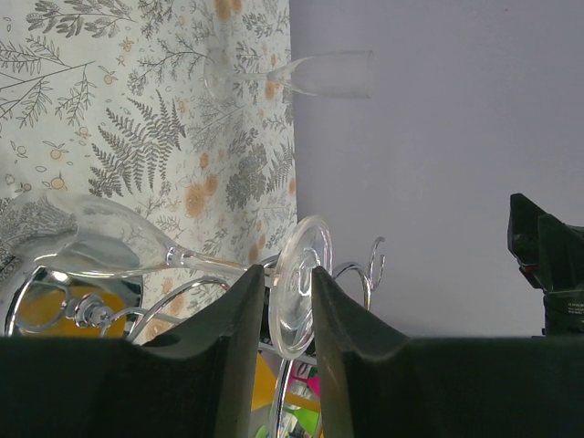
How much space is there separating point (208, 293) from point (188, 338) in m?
0.492

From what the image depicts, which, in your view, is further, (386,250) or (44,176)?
(386,250)

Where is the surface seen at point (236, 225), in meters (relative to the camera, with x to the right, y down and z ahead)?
(-0.097, 0.003, 0.600)

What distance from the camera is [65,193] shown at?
0.996 ft

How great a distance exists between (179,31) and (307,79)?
15.8 centimetres

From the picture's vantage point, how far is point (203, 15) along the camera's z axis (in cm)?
44.1

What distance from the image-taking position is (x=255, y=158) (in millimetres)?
632

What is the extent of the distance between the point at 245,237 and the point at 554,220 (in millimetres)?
447

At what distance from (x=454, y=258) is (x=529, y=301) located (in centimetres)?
19.4

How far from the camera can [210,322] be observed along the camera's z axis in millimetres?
84

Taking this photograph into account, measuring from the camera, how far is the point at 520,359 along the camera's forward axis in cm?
3.3

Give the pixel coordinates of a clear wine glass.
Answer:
(110, 241)

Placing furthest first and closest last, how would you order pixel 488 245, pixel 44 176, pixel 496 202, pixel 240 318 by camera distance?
1. pixel 488 245
2. pixel 496 202
3. pixel 44 176
4. pixel 240 318

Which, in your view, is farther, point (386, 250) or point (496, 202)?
point (386, 250)

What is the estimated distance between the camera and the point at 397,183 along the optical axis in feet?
2.645

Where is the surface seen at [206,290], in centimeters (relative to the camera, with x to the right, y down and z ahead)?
(-13.3, 10.1, 53.7)

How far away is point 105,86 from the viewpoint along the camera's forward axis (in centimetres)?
32.7

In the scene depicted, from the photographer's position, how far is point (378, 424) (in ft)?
0.159
